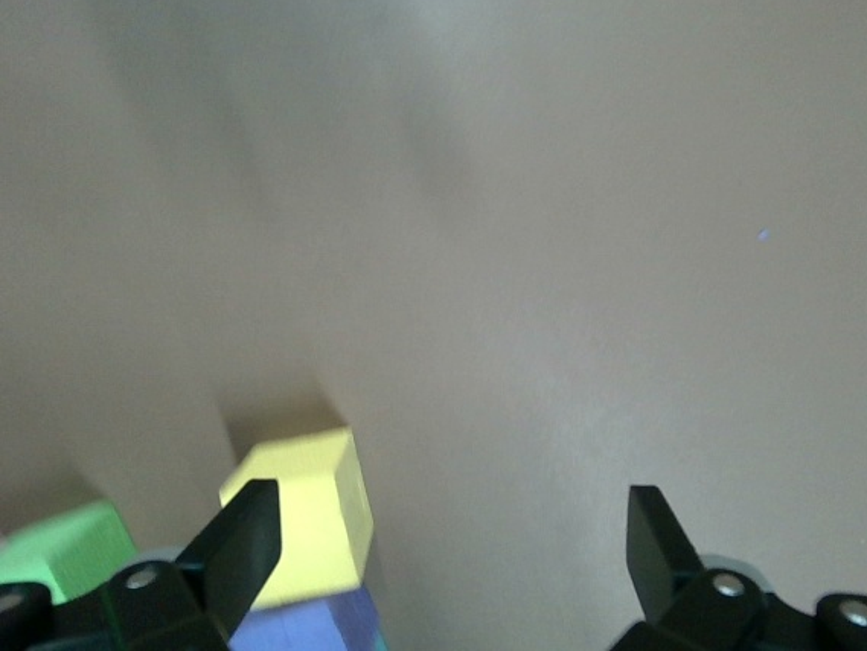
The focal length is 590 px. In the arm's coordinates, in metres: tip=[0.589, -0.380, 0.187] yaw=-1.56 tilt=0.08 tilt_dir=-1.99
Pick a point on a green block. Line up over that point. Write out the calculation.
Green block: at (72, 551)
Where the gripper would land: (451, 356)
Gap right in the picture ≈ -0.206 m
Gap up in the picture ≈ -0.091 m
Picture right, in the arm's axes = (cos(yaw), sin(yaw)) = (cos(-1.56), sin(-1.56)) = (0.011, -1.000)
Picture up, in the arm's axes = (-sin(yaw), cos(yaw)) = (1.000, 0.011)
Move = gap right × picture right + gap up × picture up = -0.206 × (0.011, -1.000) + (-0.091) × (1.000, 0.011) = (-0.093, 0.205) m
Target = tip + move = (0.589, -0.380) + (-0.093, 0.205) = (0.496, -0.175) m
Length of the move = √((-0.093)² + 0.205²) = 0.225 m
Already lined up (within 0.02 m)? 0.225 ≥ 0.02, so no
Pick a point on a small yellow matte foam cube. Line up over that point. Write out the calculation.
Small yellow matte foam cube: at (326, 517)
Where the gripper would land: (451, 356)
Gap right in the picture ≈ -0.065 m
Gap up in the picture ≈ -0.064 m
Picture right, in the arm's axes = (cos(yaw), sin(yaw)) = (cos(-1.56), sin(-1.56)) = (0.011, -1.000)
Picture up, in the arm's axes = (-sin(yaw), cos(yaw)) = (1.000, 0.011)
Move = gap right × picture right + gap up × picture up = -0.065 × (0.011, -1.000) + (-0.064) × (1.000, 0.011) = (-0.065, 0.064) m
Target = tip + move = (0.589, -0.380) + (-0.065, 0.064) = (0.524, -0.316) m
Length of the move = √((-0.065)² + 0.064²) = 0.091 m
Already lined up (within 0.02 m)? 0.091 ≥ 0.02, so no
